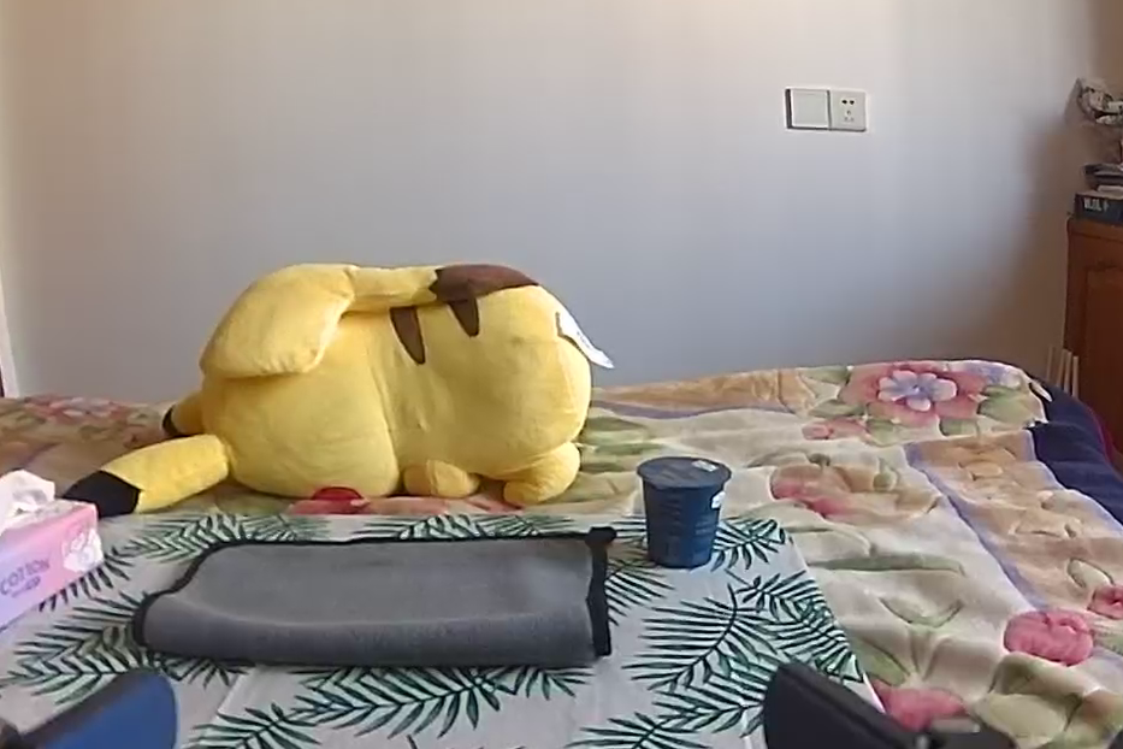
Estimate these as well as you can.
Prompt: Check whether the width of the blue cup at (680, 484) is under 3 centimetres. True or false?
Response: False

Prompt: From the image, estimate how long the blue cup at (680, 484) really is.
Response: close to 7.9 centimetres

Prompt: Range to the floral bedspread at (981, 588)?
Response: Roughly 58.1 centimetres from the viewpoint.

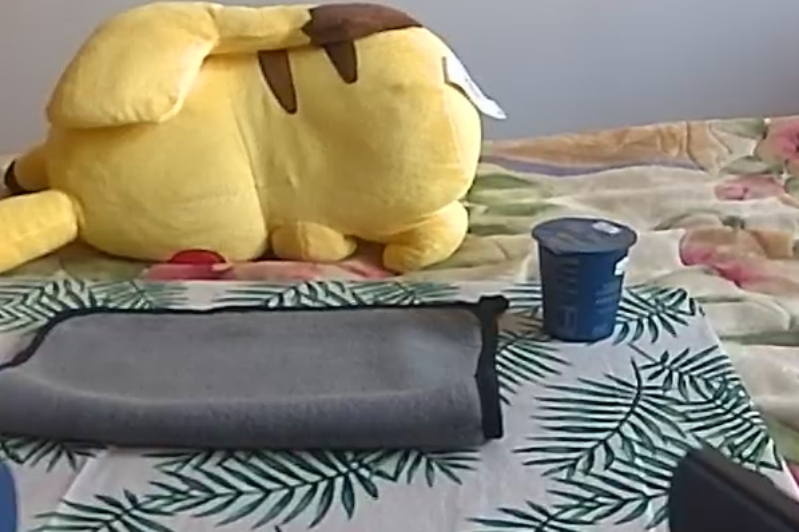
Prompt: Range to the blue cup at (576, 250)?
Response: Roughly 60.1 centimetres from the viewpoint.

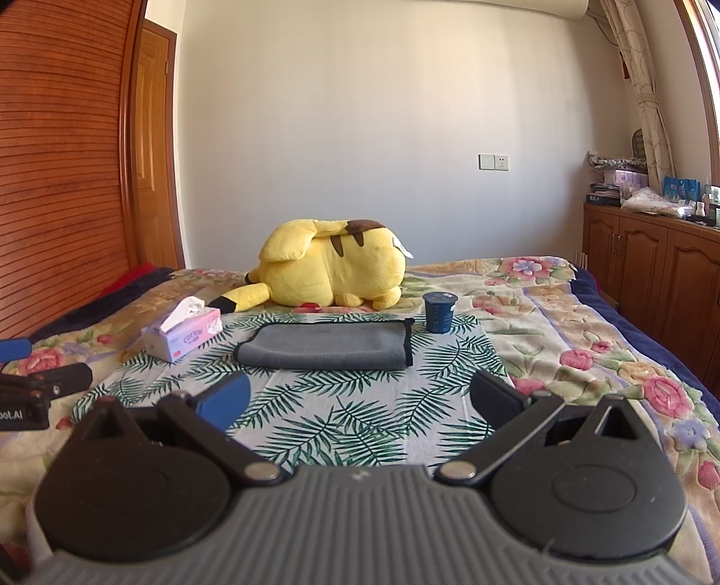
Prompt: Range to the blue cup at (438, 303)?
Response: Roughly 59.8 centimetres from the viewpoint.

